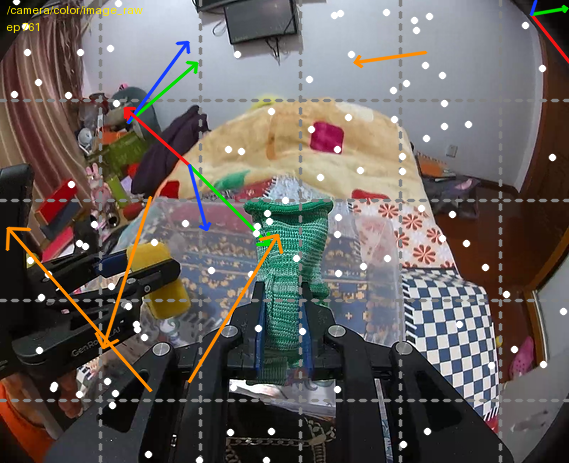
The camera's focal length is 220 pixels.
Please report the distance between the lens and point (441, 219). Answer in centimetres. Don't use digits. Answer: ninety-eight centimetres
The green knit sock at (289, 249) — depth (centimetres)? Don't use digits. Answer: eleven centimetres
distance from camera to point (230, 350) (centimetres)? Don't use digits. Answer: seven centimetres
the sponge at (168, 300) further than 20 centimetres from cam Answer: nope
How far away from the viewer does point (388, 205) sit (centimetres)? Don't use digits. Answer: thirty-eight centimetres
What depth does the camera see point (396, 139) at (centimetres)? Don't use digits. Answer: fifty-one centimetres
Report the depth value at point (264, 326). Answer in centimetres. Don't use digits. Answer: nine centimetres
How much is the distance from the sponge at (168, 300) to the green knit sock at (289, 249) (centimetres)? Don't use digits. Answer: eleven centimetres
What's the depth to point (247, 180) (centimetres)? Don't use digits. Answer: forty-three centimetres
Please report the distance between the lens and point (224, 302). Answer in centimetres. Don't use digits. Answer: twenty-one centimetres
